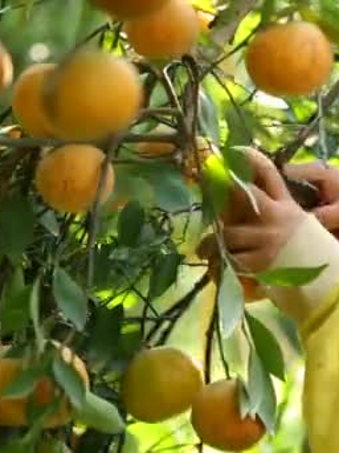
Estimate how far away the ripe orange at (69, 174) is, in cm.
141.1
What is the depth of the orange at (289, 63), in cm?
143.2
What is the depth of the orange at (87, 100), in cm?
108.3
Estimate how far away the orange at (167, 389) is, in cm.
155.5
